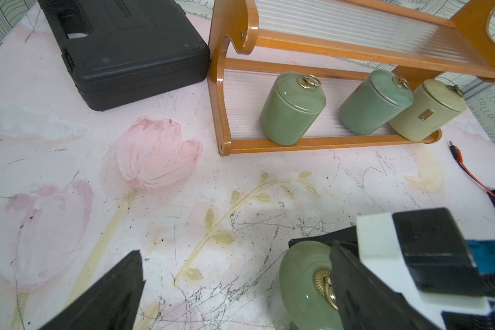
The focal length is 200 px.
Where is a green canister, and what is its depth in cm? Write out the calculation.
Position in the image: (295, 102)
Endpoints: (268, 96), (315, 119)
Size in pixels = √((315 − 268)² + (119 − 96)²) = 52 px
Actual size ≈ 7.0 cm
Distance from the camera = focal length × actual size ÷ size in pixels = 200 × 7.0 ÷ 52 = 26.9 cm
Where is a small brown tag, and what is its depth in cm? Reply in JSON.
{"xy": [428, 112], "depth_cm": 35.5}
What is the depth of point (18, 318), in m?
0.173
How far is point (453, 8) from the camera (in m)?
0.453
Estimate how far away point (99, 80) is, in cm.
23.7
